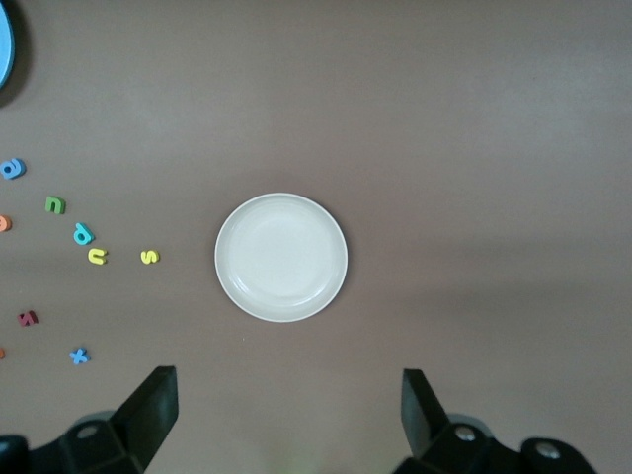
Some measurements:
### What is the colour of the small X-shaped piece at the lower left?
Blue

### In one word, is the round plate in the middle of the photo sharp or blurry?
Sharp

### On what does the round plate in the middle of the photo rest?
The round plate rests on a plain, flat surface.

### Give me the range from the camera to the beige plate located at <281, 257>. A rough figure will do.
I'd say 59 cm.

### Work out how far the spot at <50, 150> is from the beige plate located at <281, 257>. A rough figure will do.
I'd say 39 cm.

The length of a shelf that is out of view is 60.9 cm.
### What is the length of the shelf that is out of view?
The length of the shelf is 60.9 cm.

### From the camera, how far is the spot at <50, 150>? A rough figure will do.
About 58 cm.

### How far is the spot at <595, 248> from where the picture was taken? A rough figure will do.
The spot at <595, 248> sits about 58 cm away.

